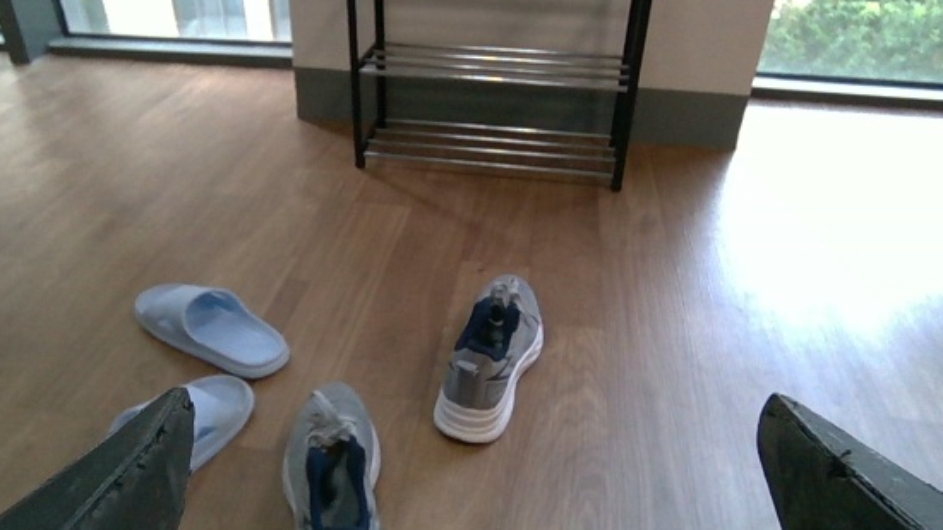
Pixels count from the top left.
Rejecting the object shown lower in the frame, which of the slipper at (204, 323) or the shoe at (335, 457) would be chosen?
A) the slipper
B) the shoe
A)

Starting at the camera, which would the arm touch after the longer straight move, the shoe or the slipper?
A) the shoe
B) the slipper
B)

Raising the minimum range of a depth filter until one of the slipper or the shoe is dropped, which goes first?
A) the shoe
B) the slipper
A)

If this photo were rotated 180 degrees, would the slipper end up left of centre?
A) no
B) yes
A)

